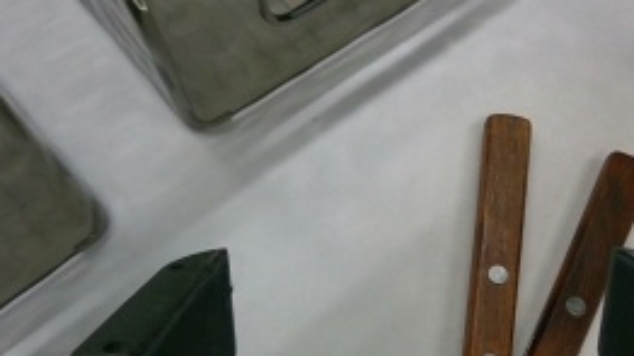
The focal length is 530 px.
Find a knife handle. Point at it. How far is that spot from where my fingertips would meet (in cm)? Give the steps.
Where the fingertips would meet: pixel (421, 277), depth ≈ 11.4 cm
Knife handle: pixel (506, 129), depth ≈ 18.1 cm
Forward = object depth − fingertip depth = 18.1 − 11.4 = 6.7 cm
Right of the fingertips ≈ 3.5 cm
Down from the fingertips ≈ -4.7 cm
Total distance = √(forward² + right² + down²) = √(6.7² + 3.5² + (-4.7)²) = 8.9 cm
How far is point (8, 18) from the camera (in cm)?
20.0
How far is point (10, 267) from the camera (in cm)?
14.6
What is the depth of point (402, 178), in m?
0.183
